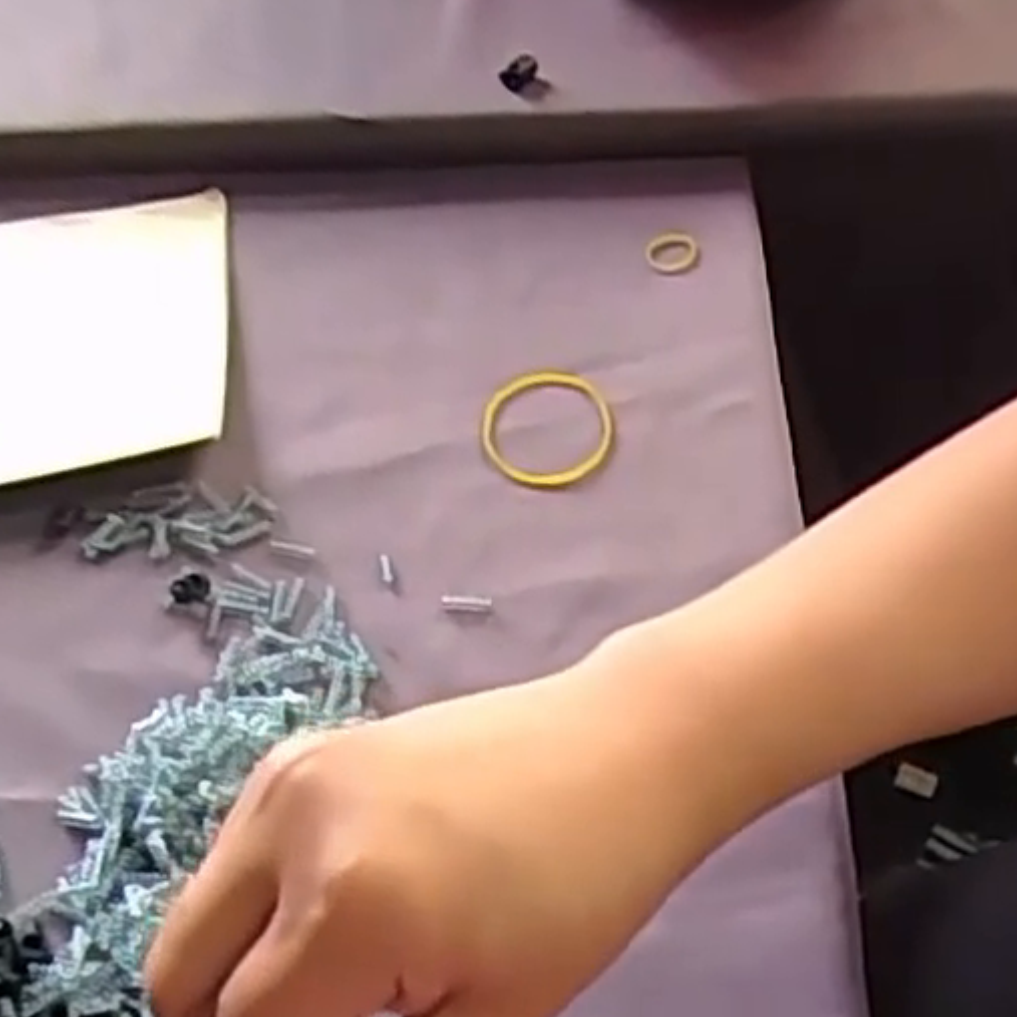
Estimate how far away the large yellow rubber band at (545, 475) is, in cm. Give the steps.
Edges: (478, 433), (616, 433)
Actual size ~ 4.6 cm
Apparent size = 616 - 478 = 138 px
Focal length ~ 1410 px
Distance from the camera = focal length * actual size / apparent size = 1410 * 4.6 / 138 = 47.0 cm
